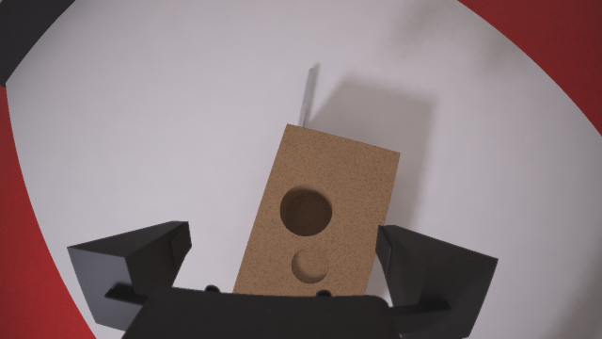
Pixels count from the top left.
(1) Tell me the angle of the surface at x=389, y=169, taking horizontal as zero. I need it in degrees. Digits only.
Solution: 0
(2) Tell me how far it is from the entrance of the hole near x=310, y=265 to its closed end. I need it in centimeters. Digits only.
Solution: 0.4
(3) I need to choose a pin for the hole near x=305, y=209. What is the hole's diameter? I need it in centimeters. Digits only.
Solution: 4.3
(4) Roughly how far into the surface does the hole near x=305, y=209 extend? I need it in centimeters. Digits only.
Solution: 3.7
